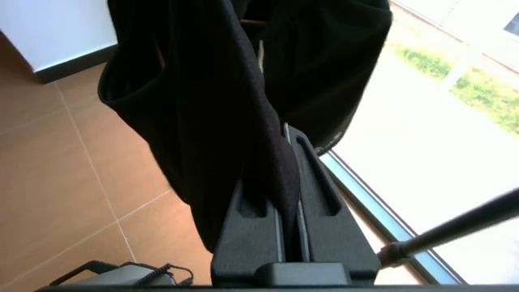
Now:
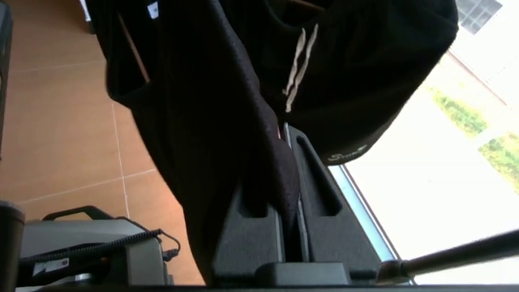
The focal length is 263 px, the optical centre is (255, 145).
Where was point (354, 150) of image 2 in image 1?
[331, 139]
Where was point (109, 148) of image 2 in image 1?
[94, 195]
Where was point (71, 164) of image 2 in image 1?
[60, 223]
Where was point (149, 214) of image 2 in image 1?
[153, 250]
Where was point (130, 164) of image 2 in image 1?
[120, 204]
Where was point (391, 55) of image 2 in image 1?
[339, 45]
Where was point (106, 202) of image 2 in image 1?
[108, 250]
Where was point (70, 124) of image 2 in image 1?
[46, 183]
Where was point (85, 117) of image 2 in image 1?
[59, 171]
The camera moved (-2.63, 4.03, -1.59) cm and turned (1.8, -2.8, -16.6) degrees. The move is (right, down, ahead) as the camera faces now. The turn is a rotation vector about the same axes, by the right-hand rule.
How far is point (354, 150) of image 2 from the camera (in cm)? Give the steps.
In image 1: (331, 139)
Lens distortion: small
With the camera's turn undone = (331, 139) rotated by (-1.8, 2.8, 16.6) degrees = (342, 171)
Shift in y = 171 - 150 = 21 px
Pixels from centre = 171 - 145 = 26 px
Depth = (focal length * move down - pixels from centre * move ahead) / shift = (263 * 4.03 - 26 * (-1.59)) / 21 = (1059.89 - (-41.34)) / 21 = 1101.23 / 21 = 52.4 cm
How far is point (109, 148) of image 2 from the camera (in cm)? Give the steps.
In image 1: (94, 195)
Lens distortion: small
With the camera's turn undone = (94, 195) rotated by (-1.8, 2.8, 16.6) degrees = (102, 157)
Shift in y = 157 - 148 = 9 px, too small to triangulate
Estimated depth ~ 126.5 cm
